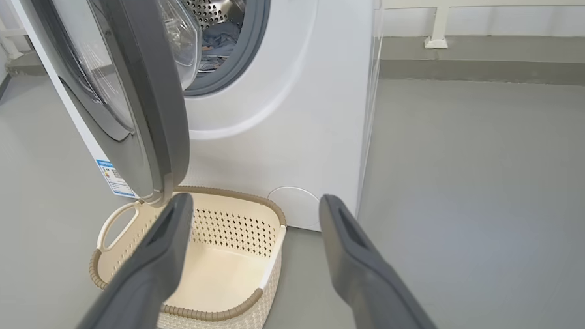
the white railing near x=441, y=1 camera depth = 40 in
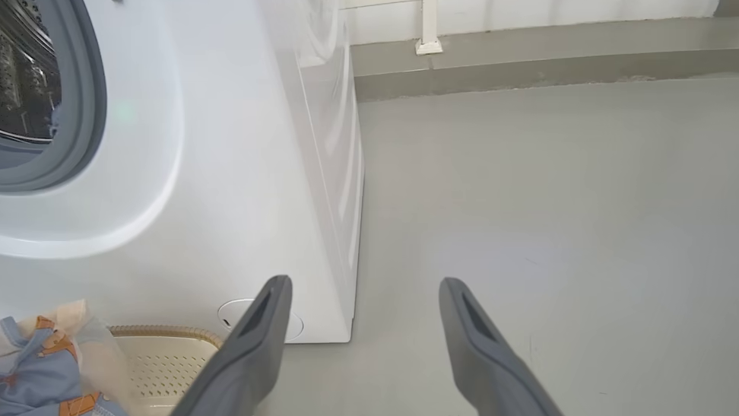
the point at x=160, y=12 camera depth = 9 in
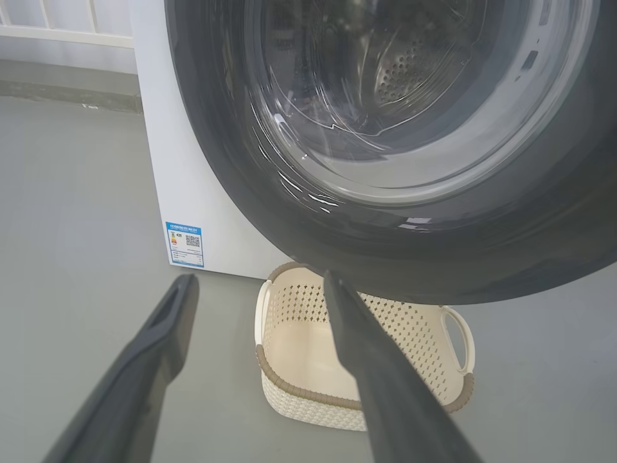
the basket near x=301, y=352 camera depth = 21 in
